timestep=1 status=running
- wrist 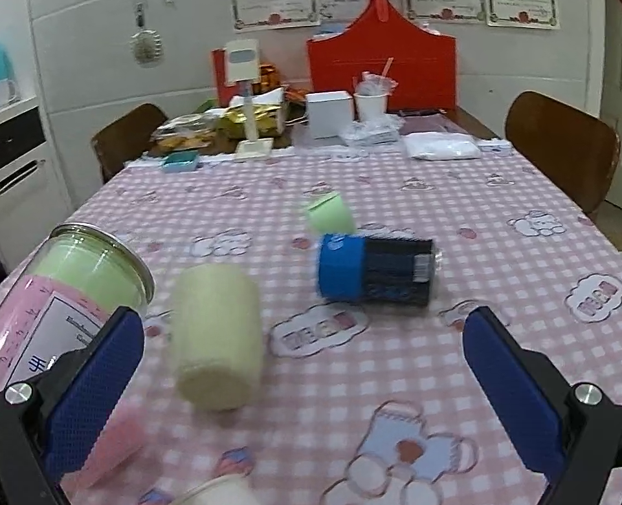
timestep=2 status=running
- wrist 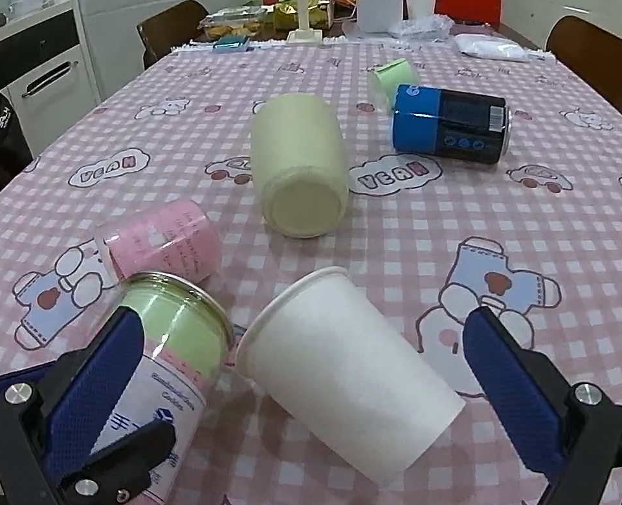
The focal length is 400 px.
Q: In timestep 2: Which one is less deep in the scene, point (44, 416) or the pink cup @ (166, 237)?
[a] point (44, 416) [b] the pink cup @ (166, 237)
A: a
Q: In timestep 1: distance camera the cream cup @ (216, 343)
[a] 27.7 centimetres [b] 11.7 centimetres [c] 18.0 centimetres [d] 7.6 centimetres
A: a
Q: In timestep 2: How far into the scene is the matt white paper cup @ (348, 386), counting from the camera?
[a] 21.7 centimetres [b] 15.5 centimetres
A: b
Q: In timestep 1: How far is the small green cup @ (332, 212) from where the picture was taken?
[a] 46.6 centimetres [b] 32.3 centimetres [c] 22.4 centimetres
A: a
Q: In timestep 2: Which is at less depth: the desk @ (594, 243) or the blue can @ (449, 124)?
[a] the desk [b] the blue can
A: a
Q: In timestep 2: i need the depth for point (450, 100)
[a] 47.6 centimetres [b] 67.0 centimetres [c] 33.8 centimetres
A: c
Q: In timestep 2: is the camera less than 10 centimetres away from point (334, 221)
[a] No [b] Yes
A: a
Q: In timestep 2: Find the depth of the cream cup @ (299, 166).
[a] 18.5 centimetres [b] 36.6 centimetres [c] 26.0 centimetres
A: c
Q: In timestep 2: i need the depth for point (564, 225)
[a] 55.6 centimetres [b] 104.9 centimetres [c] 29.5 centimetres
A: c
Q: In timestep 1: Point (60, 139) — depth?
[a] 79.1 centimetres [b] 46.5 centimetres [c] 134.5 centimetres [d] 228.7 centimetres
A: c
